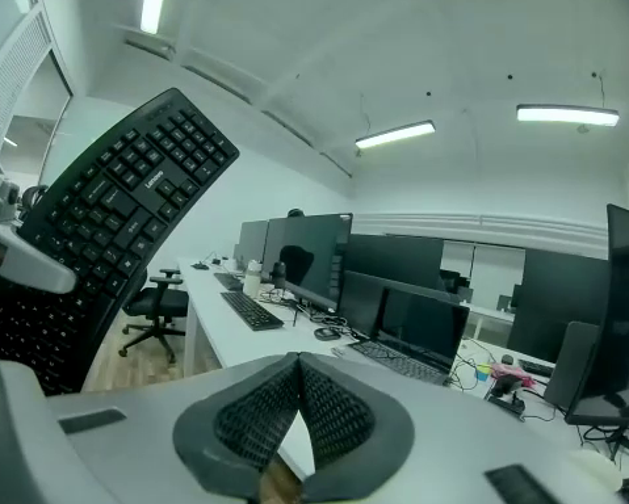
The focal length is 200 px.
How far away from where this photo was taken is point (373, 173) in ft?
13.878

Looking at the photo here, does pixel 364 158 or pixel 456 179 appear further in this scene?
pixel 364 158

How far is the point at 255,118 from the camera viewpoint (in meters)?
2.925

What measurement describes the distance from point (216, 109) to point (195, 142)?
332.2cm

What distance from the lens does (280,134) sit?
3.291 metres

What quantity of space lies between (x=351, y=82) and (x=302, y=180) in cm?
188.4

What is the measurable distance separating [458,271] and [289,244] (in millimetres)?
3448

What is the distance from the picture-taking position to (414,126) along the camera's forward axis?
85.75 inches

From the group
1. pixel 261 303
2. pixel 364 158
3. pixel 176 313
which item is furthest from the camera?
pixel 364 158

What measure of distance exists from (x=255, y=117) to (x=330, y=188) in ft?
6.822

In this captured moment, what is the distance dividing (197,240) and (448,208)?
3927 mm

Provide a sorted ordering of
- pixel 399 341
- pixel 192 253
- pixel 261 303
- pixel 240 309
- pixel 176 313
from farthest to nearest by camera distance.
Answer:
pixel 192 253 > pixel 176 313 > pixel 261 303 > pixel 240 309 > pixel 399 341

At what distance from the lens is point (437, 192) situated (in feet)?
10.340

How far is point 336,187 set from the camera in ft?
14.384

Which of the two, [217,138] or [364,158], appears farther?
[364,158]

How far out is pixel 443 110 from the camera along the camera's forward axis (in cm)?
224.2

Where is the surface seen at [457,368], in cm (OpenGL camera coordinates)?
(48.5, -38.2, -53.4)

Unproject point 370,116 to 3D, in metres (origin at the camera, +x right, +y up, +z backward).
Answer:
(0.946, 2.206, -2.845)

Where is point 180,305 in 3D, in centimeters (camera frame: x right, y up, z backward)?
(-106.0, -42.5, -134.8)

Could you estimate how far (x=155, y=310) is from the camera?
1.184 meters

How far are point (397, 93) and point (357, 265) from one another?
2744mm

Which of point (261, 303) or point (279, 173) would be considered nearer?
point (261, 303)

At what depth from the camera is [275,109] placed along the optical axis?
309.0 centimetres
